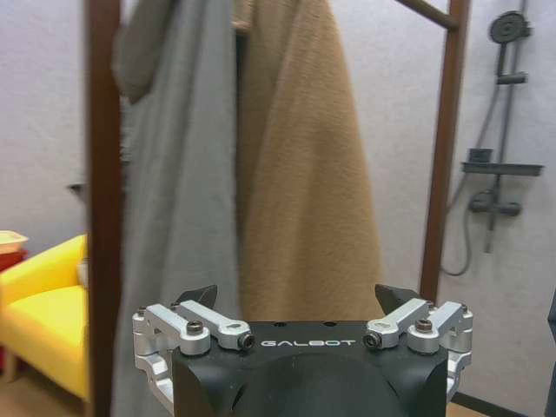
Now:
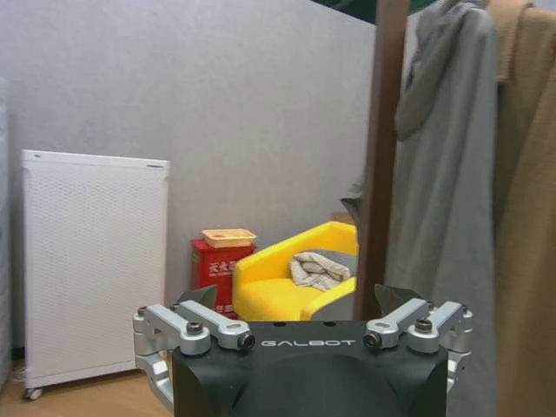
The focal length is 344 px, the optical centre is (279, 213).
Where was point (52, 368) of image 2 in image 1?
out of view
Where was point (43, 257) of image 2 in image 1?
out of view
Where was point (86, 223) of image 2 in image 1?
out of view
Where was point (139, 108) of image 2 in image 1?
out of view
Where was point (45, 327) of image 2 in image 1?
out of view
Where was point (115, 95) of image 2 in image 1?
out of view
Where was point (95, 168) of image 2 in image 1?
out of view
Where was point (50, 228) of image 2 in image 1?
out of view
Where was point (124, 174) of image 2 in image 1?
out of view
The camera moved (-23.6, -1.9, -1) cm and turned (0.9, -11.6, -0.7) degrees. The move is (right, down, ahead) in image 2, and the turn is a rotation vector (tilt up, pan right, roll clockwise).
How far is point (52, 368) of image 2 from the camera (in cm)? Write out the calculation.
Match in image 1: out of view, so can't triangulate
Depth by eye ≈ 140.8 cm
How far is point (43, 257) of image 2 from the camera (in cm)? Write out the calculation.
Match in image 1: out of view, so can't triangulate
Depth by eye ≈ 133.1 cm
